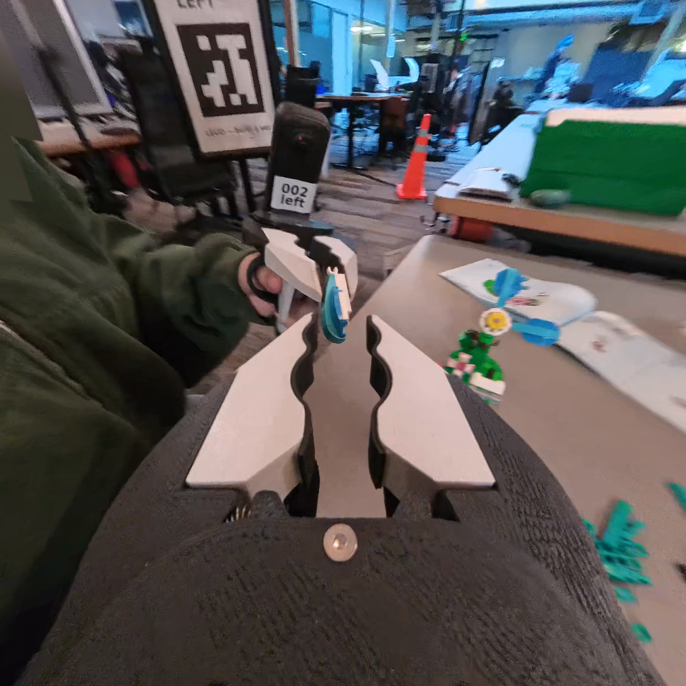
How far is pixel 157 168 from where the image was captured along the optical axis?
156.8 cm

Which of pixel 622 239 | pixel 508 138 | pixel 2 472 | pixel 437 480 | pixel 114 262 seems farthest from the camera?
pixel 508 138

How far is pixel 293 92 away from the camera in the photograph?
7.005 feet

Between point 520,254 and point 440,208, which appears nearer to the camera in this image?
point 520,254

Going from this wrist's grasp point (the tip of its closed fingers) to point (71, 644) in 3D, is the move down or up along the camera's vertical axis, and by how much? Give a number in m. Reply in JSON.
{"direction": "down", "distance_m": 0.058}

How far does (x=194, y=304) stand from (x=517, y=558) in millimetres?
350

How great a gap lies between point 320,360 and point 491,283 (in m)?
0.33

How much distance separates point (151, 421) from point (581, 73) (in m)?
6.99

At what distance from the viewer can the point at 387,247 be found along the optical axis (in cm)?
218.7

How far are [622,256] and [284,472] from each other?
2.392ft

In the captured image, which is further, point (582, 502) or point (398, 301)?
point (398, 301)

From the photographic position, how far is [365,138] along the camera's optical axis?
4.82 m

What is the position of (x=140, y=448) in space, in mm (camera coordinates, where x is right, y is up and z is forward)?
(-186, -96, 264)

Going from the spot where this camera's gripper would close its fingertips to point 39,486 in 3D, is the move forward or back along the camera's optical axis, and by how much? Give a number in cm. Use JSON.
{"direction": "forward", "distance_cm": 2.3}

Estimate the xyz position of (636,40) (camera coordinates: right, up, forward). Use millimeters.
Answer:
(4226, 4344, 4139)

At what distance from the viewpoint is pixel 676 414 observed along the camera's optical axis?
0.984ft

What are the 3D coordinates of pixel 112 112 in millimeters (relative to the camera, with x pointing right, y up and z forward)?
(-837, 838, 1046)

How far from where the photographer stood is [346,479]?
0.25 m

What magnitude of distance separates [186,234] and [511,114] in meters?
3.71

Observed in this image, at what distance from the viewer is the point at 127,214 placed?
269.0 centimetres

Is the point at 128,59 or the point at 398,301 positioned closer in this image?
the point at 398,301

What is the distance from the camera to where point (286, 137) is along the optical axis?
229mm

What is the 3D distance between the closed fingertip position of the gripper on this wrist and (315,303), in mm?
123

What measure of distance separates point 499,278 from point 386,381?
0.26m

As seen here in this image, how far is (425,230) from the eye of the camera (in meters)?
2.44

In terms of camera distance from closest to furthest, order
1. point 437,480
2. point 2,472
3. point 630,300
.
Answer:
point 437,480, point 2,472, point 630,300

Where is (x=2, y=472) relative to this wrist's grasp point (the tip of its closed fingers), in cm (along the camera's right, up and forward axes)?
(-19.0, -8.6, 0.7)
